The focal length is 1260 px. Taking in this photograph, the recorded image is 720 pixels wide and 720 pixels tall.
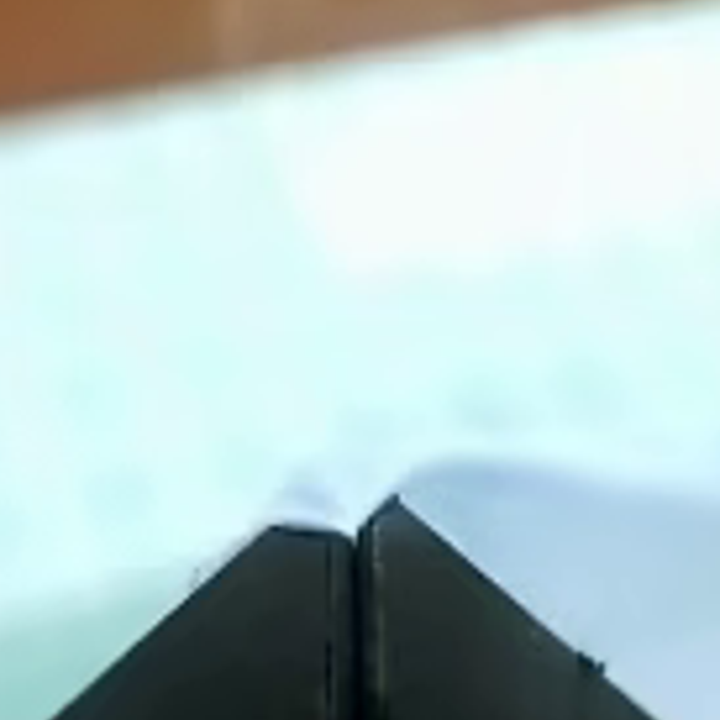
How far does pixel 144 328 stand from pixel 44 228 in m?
0.108

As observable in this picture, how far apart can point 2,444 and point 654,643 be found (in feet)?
1.311

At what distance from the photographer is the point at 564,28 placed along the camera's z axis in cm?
102.5

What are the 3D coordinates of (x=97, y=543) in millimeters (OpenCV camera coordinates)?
(-150, 105, 725)

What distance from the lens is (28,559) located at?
71.6 cm

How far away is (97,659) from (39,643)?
3.2 cm

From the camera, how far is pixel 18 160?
2.914 feet

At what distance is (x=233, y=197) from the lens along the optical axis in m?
0.888

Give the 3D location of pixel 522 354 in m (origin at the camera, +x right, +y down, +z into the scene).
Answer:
(0.108, -0.004, 0.834)

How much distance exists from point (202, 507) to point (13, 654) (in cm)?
13.3

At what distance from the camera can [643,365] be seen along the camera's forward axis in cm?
83.9

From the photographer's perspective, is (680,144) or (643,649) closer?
(643,649)

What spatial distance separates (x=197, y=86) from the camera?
0.945m

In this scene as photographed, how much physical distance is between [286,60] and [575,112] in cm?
22.7

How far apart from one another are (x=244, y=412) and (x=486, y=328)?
0.175 metres

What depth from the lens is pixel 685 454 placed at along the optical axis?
0.802 meters

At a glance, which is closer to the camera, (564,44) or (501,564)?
(501,564)

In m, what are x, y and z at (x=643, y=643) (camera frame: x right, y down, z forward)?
(0.163, 0.163, 0.725)

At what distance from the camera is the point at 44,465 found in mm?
751

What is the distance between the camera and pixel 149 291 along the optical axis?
2.735ft
